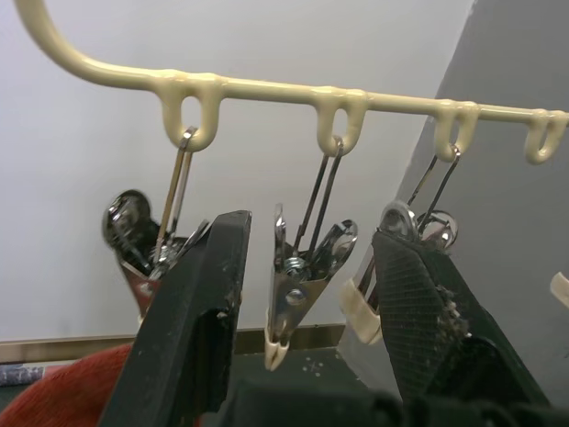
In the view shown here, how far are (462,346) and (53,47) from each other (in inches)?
6.29

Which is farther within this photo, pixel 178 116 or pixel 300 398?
pixel 178 116

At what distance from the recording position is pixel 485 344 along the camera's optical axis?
0.203ft

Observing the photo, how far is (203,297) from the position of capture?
65 millimetres

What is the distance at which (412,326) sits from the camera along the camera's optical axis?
76 mm

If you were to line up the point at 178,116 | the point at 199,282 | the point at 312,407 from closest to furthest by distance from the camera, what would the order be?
the point at 312,407 → the point at 199,282 → the point at 178,116

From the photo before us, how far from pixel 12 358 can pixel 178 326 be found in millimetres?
982

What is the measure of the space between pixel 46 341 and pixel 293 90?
89.2 centimetres

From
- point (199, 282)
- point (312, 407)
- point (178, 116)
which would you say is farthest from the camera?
point (178, 116)

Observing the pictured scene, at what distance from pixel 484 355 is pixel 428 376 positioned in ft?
0.036

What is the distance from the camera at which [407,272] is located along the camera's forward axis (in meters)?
0.082

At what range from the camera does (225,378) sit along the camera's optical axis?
0.220 feet

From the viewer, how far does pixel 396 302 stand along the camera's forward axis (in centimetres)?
8.4

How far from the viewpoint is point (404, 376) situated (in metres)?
0.076

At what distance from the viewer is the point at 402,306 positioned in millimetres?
81

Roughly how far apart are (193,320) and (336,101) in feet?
0.346

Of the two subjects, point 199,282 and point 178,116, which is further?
point 178,116

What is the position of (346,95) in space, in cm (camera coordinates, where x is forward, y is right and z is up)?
(14.1, 2.4, 4.6)

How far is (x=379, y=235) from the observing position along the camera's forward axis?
102 millimetres

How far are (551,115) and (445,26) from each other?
0.668 m

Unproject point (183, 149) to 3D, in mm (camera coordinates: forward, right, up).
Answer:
(142, -39, 25)

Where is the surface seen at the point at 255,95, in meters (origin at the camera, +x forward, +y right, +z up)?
(0.163, -0.013, 0.053)
